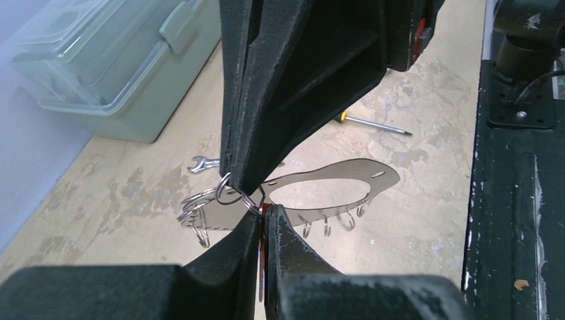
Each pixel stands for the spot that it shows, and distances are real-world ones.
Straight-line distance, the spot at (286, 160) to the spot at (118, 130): 32.0 centimetres.
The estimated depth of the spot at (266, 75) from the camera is 9.5 centimetres.
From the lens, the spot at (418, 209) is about 36.8 centimetres away.
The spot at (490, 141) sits 38.4 centimetres from the camera.
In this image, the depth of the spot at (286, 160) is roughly 46.5 centimetres.
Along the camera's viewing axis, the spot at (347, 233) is 37.6 centimetres out.
